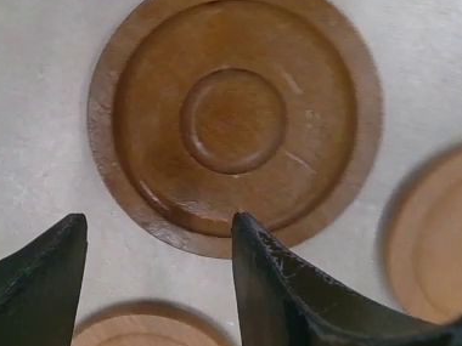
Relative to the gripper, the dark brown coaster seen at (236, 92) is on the right.
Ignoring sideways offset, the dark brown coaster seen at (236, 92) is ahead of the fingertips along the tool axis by 53 mm.
